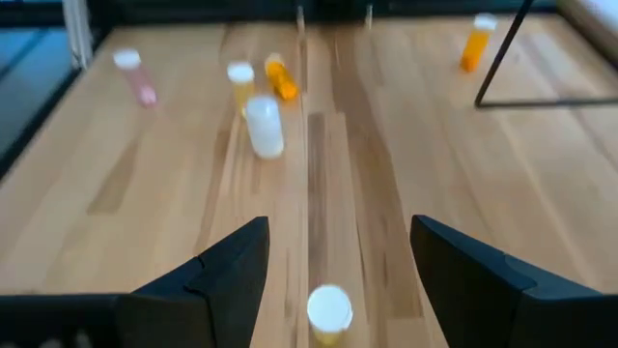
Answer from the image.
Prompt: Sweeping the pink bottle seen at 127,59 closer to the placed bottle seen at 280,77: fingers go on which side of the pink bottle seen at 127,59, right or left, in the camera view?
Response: left

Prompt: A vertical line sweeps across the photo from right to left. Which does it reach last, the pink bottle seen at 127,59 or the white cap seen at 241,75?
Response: the pink bottle

